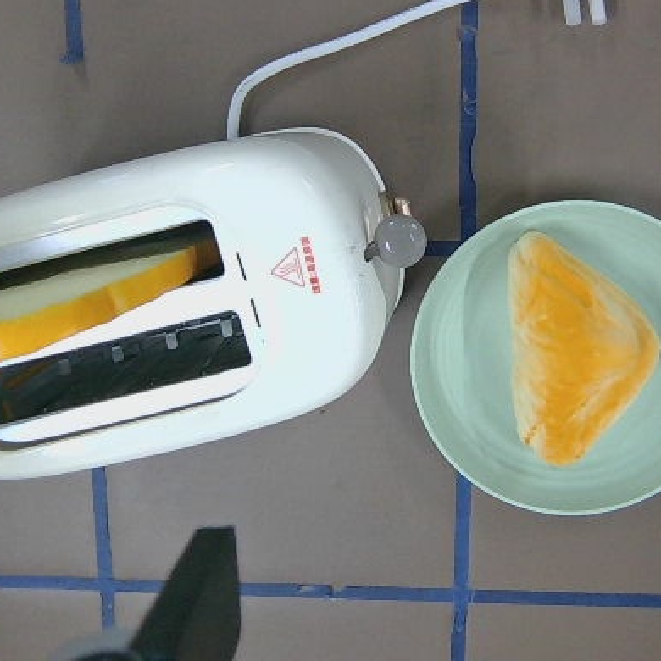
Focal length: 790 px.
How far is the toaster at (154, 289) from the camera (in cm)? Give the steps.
Actual span ~ 12.9 cm
Opposite edges: (123, 163), (193, 442)
Apparent span = sqrt((193 - 123)**2 + (442 - 163)**2) = 288 px
Distance = focal length * actual span / apparent span = 790 * 12.9 / 288 = 35.4 cm
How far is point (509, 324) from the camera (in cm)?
49.4
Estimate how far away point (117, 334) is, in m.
0.35
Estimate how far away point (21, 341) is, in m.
0.28
